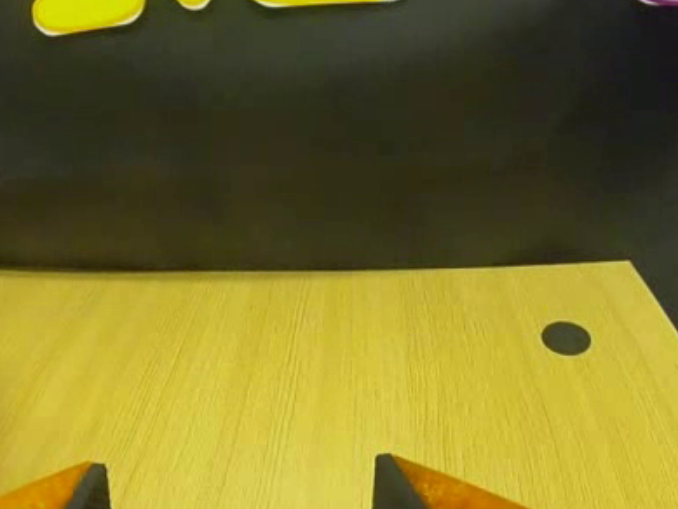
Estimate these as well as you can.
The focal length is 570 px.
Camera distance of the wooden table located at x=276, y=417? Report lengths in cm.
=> About 48.2 centimeters.
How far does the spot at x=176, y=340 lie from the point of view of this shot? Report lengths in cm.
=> Estimated at 57.2 centimeters.
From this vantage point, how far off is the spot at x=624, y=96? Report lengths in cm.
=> I'd estimate 49.9 centimeters.
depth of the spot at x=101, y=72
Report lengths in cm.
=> It's roughly 48.6 centimeters from the lens.
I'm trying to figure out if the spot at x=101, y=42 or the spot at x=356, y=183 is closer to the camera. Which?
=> Going with the spot at x=101, y=42.
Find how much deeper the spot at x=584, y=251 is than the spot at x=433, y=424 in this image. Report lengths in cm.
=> by 18.4 centimeters
